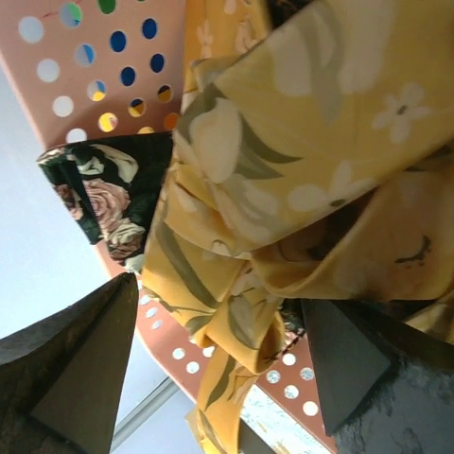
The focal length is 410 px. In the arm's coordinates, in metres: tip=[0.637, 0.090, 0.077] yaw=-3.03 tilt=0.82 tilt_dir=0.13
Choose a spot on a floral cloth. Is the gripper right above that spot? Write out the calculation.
Floral cloth: pixel (393, 172)
Spot straight below the gripper: (219, 281)
Gap right in the image ≈ 0.039 m
Gap up in the image ≈ 0.069 m
Image right, in the arm's axes = (cos(yaw), sin(yaw)) = (cos(-3.03), sin(-3.03)) = (-0.994, -0.111)
Image up, in the arm's axes = (-sin(yaw), cos(yaw)) = (0.111, -0.994)
Move = gap right × image right + gap up × image up = 0.039 × (-0.994, -0.111) + 0.069 × (0.111, -0.994) = (-0.031, -0.073) m
Target = tip + move = (0.637, 0.090) + (-0.031, -0.073) = (0.606, 0.017) m
Distance to move = √((-0.031)² + (-0.073)²) = 0.079 m
Lined up (within 0.02 m)? 0.079 ≥ 0.02, so no
